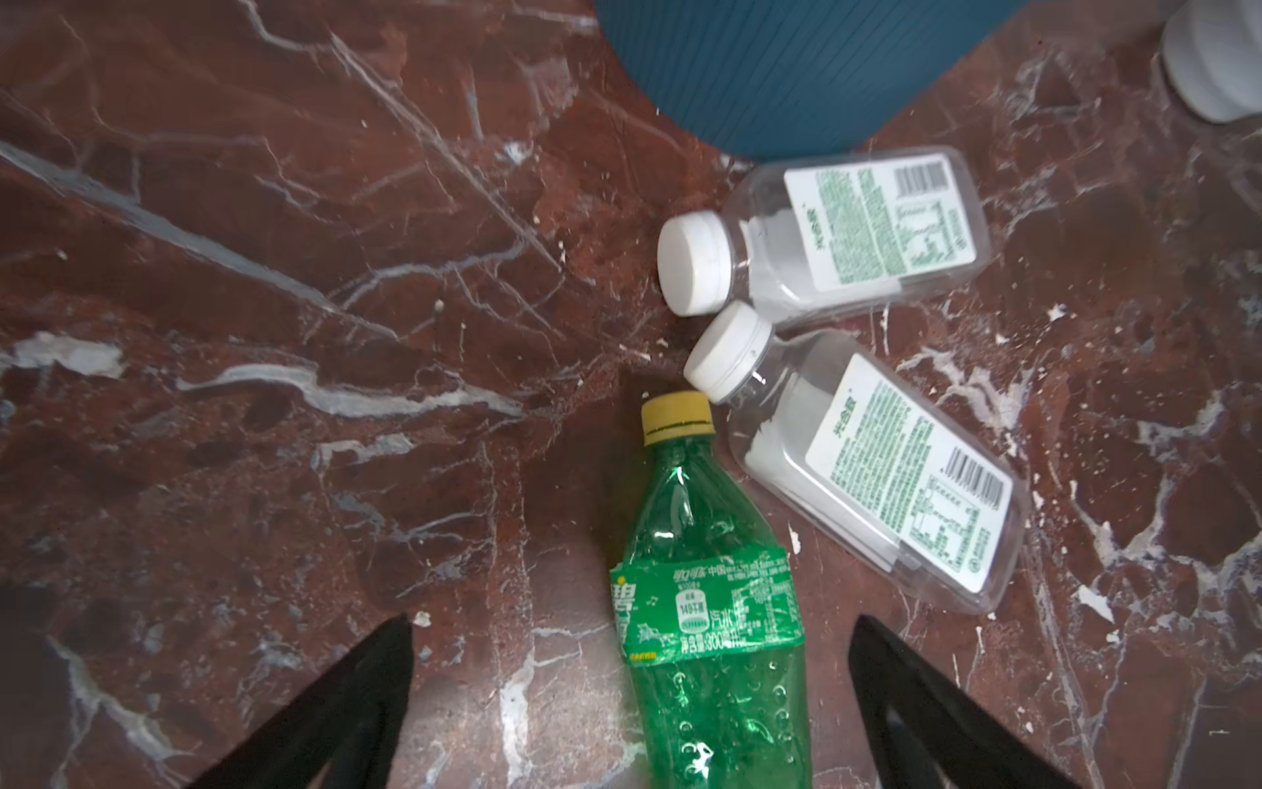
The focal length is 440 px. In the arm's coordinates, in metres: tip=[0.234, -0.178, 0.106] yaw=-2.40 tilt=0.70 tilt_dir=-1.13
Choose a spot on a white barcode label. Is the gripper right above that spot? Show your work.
White barcode label: pixel (917, 179)
Where the gripper would land: (569, 568)
Error right in the image ≈ 0.156 m
Error up in the image ≈ 0.163 m
Image right, in the arm's axes = (cos(yaw), sin(yaw)) = (cos(-2.40), sin(-2.40)) = (-0.737, -0.675)
Image up, in the arm's axes = (-sin(yaw), cos(yaw)) = (0.675, -0.737)
Move = error right × image right + error up × image up = 0.156 × (-0.737, -0.675) + 0.163 × (0.675, -0.737) = (-0.005, -0.225) m
Goal = tip + move = (0.234, -0.178) + (-0.005, -0.225) = (0.229, -0.403) m
Distance to move = √((-0.005)² + (-0.225)²) = 0.225 m
Lined up (within 0.02 m)? 0.225 ≥ 0.02, so no
